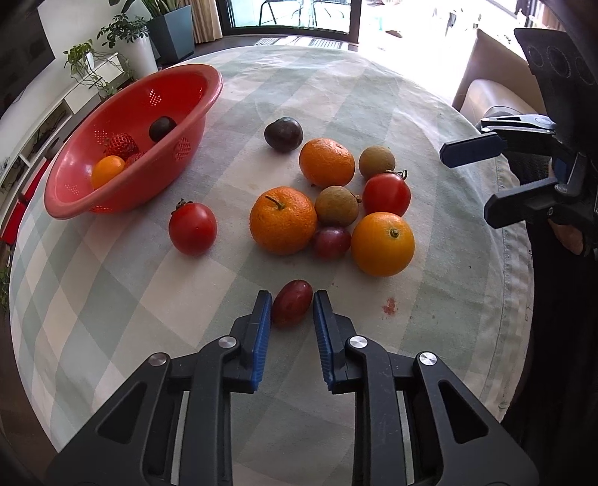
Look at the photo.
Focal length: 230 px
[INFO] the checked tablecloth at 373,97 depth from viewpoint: 21.8 centimetres
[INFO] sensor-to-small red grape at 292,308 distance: 11.5 centimetres
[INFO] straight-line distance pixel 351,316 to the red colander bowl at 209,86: 19.4 centimetres
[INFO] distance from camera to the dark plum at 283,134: 16.6 centimetres
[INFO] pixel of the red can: Not visible
